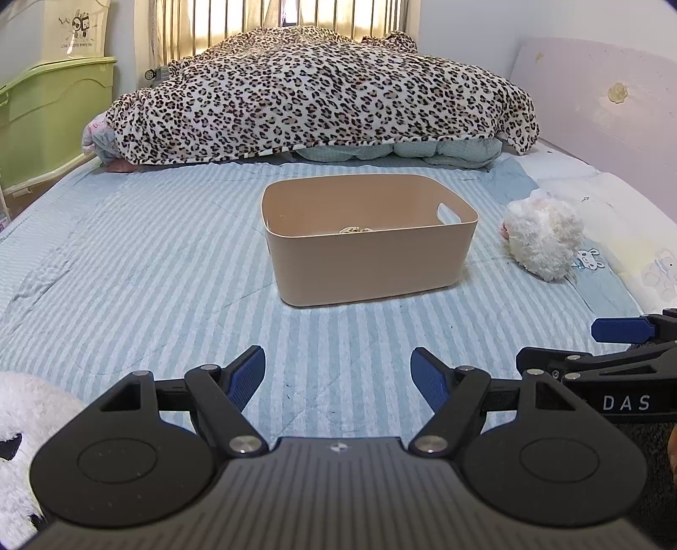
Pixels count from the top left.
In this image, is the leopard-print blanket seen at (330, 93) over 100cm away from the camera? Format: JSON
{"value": false}

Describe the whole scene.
A tan plastic bin sits on a bed covered with a blue and white striped sheet, with a leopard-print blanket piled up behind it. Fluffy white objects lie to the right and at the lower left, and a green container stands at the upper left. A black gripper with two jaws reaches in from the bottom, and part of another black device marked DAS shows at the right.

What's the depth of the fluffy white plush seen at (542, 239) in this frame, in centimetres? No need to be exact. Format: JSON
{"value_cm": 45}

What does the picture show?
A black gripper is held over a striped bed with an open tan bin on it and bedding piled at the back.

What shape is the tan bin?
It is an open-topped rectangular box with rounded corners.

